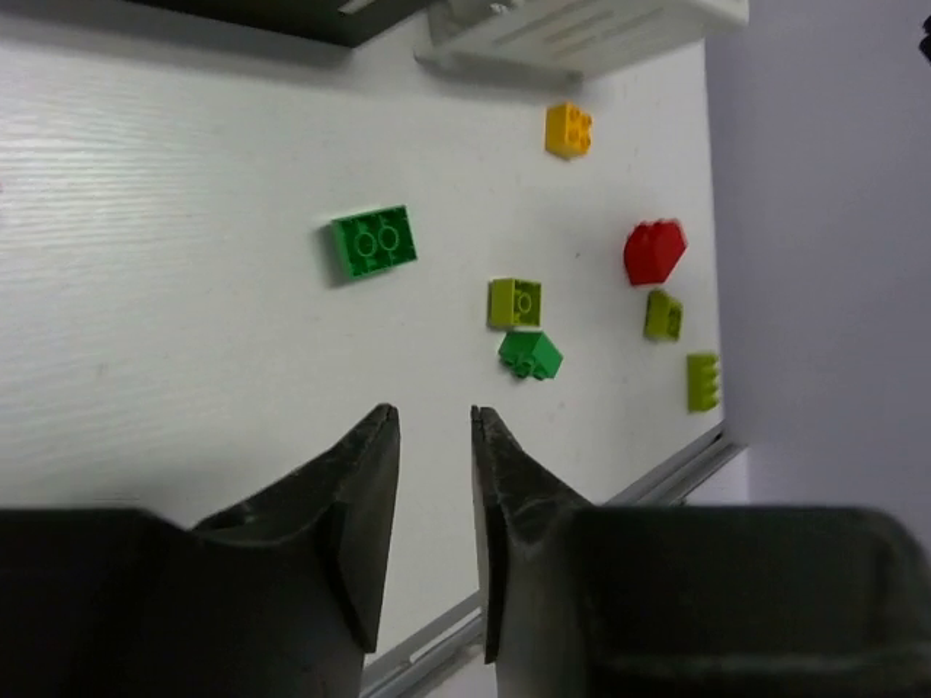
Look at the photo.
Q1. Pulling the red arched lego near 655,247 to centre it in the picture: is the trailing edge its right or left side?
A1. right

Q2. From the camera's view, does the red arched lego near 655,247 add to the count of things on the gripper's right side?
A2. yes

Q3. If the green lego near 373,240 and the red arched lego near 655,247 were lined up directly in front of the lens without changing how far each is from it, which would stay fully visible, the red arched lego near 655,247 or the green lego near 373,240?
A3. the green lego

Q4. Scanning the photo from top to bottom, which of the green lego near 373,240 or the yellow square brick near 568,122 would you reach first?
A4. the yellow square brick

